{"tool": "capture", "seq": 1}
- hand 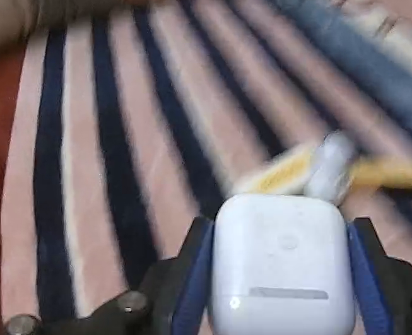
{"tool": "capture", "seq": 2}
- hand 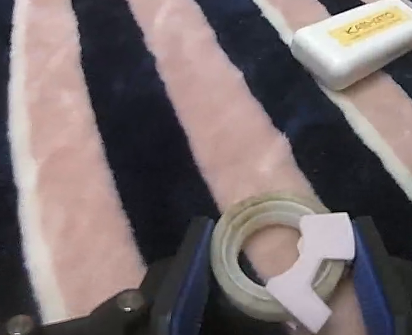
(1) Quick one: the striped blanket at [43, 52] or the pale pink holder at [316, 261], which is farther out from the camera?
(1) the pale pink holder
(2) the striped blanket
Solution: (2)
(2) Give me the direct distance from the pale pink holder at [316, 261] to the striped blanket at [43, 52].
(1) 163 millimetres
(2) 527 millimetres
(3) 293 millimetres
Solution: (1)
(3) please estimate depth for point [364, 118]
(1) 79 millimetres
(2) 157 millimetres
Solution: (2)
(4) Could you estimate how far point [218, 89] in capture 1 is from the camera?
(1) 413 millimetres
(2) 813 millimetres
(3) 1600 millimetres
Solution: (1)
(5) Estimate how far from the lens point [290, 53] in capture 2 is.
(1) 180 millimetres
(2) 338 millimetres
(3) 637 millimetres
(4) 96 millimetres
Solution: (1)
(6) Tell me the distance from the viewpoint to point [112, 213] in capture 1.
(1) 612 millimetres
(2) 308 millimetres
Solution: (2)
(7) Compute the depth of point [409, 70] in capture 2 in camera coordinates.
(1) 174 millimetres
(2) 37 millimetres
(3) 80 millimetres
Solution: (1)
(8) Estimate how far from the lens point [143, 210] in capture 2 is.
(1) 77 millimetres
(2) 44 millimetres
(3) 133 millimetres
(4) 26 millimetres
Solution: (3)
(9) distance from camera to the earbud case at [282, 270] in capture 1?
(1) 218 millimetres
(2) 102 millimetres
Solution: (2)
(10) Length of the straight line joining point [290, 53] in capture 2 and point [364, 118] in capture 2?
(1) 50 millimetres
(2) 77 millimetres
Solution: (1)
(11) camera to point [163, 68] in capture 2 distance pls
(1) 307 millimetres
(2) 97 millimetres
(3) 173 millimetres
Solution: (3)
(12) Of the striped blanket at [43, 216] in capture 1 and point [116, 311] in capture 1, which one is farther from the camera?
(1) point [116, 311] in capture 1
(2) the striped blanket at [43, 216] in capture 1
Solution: (2)
